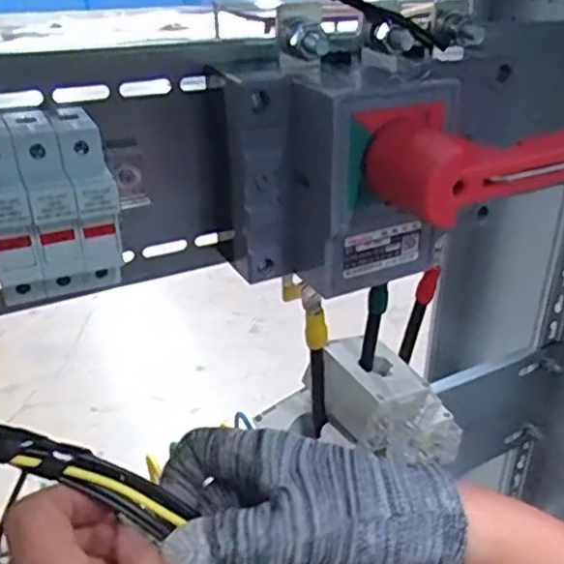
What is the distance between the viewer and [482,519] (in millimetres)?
270

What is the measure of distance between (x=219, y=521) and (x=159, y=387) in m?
1.99

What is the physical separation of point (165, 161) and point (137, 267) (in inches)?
2.50

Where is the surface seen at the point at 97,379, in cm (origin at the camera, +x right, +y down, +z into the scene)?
(-61.7, 33.0, 218.4)

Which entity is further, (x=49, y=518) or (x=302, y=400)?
(x=302, y=400)

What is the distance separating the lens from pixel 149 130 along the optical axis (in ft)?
1.13

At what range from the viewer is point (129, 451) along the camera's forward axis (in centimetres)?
212.8

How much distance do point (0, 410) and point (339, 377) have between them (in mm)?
1892

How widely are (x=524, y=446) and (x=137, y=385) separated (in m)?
1.70

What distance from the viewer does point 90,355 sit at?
86.27 inches

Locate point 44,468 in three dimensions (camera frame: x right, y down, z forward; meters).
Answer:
(-0.099, 0.078, 0.272)

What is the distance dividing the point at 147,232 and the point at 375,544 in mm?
210

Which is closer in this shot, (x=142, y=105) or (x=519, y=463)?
(x=142, y=105)

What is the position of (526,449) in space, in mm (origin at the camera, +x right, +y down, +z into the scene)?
(272, 187, 681)

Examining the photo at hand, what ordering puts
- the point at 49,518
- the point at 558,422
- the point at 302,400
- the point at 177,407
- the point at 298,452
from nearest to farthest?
the point at 49,518
the point at 298,452
the point at 302,400
the point at 558,422
the point at 177,407

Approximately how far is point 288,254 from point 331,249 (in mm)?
34

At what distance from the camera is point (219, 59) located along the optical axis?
338mm

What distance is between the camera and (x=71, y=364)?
2.18 meters

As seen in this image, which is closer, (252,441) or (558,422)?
(252,441)

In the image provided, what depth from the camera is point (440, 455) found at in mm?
479

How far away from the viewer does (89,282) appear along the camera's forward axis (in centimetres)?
31.5

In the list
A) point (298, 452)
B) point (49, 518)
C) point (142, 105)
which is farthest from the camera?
point (142, 105)

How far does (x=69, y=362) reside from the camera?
2.18 m
